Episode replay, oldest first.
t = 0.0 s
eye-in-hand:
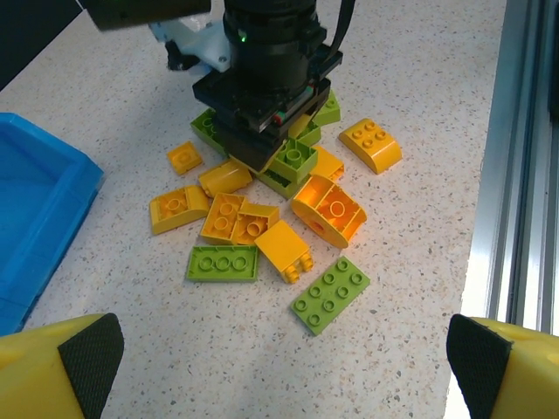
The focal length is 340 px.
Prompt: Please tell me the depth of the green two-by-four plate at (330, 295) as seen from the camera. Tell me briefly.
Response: That's 27.9 cm.

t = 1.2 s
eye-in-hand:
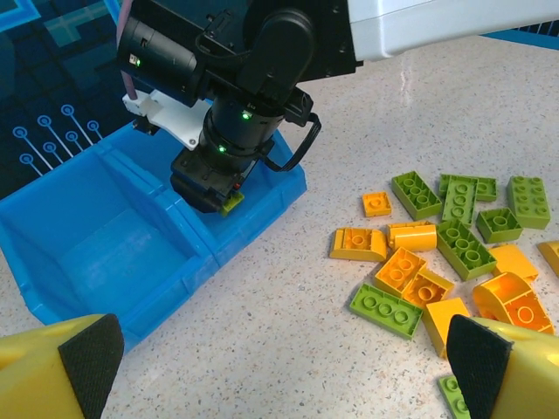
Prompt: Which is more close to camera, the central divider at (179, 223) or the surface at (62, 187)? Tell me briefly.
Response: The central divider at (179, 223) is closer to the camera.

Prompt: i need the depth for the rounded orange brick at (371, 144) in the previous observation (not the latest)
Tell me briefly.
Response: Estimated at 33.3 cm.

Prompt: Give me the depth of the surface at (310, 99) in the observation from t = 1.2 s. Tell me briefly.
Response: Depth: 26.0 cm.

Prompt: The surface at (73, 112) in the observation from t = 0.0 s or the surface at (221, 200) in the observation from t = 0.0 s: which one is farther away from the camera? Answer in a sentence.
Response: The surface at (73, 112) in the observation from t = 0.0 s, it's more distant.

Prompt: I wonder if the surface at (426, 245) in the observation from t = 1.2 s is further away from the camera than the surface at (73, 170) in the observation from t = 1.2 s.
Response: No

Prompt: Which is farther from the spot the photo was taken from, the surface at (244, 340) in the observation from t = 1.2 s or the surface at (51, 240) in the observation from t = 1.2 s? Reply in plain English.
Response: Probably the surface at (51, 240) in the observation from t = 1.2 s.

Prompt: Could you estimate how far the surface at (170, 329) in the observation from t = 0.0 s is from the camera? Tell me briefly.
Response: Its depth is about 29.8 cm.

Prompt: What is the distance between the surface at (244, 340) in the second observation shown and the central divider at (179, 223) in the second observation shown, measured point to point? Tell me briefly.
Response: About 13.8 cm.

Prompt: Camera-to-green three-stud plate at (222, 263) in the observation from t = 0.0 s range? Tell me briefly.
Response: I'd estimate 31.3 cm.

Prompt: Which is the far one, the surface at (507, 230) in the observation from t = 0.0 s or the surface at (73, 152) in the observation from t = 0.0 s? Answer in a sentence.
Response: The surface at (73, 152) in the observation from t = 0.0 s lies farther out.

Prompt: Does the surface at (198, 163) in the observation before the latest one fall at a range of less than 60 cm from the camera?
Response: Yes

